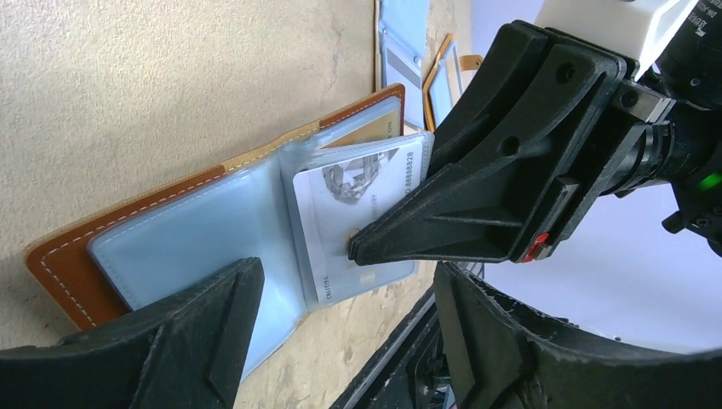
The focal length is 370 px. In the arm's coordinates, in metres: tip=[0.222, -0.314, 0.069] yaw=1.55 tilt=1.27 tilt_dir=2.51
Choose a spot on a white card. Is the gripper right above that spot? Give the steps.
White card: at (349, 191)
Spot straight below the gripper: (302, 264)
Gap right in the picture ≈ -0.003 m
Gap up in the picture ≈ 0.031 m
Picture right, in the arm's axes = (cos(yaw), sin(yaw)) = (cos(1.55), sin(1.55)) = (0.021, 1.000)
Picture up, in the arm's axes = (-sin(yaw), cos(yaw)) = (-1.000, 0.021)
Move = gap right × picture right + gap up × picture up = -0.003 × (0.021, 1.000) + 0.031 × (-1.000, 0.021) = (-0.031, -0.002) m
Target = tip + move = (0.222, -0.314) + (-0.031, -0.002) = (0.191, -0.316) m
Length of the move = √((-0.031)² + (-0.002)²) = 0.031 m
Lined up (within 0.02 m)? 0.031 ≥ 0.02, so no
